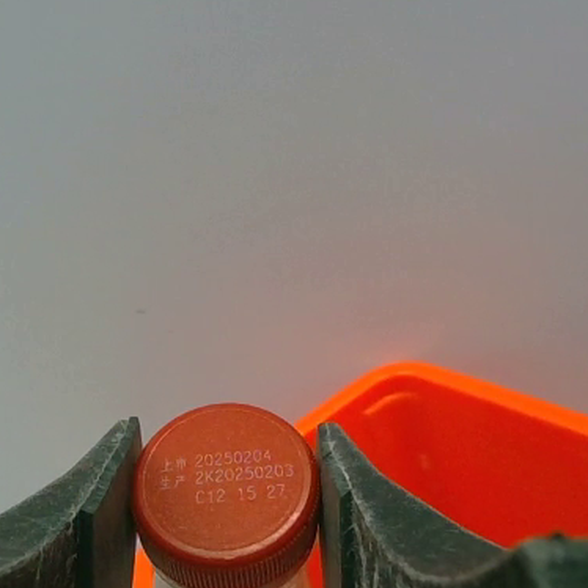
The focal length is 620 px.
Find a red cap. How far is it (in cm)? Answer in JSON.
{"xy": [227, 483], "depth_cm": 12.4}
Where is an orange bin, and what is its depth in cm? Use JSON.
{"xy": [516, 467], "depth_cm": 46.9}
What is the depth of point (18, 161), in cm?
48.2
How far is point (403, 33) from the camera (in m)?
0.427
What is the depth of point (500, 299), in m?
0.509
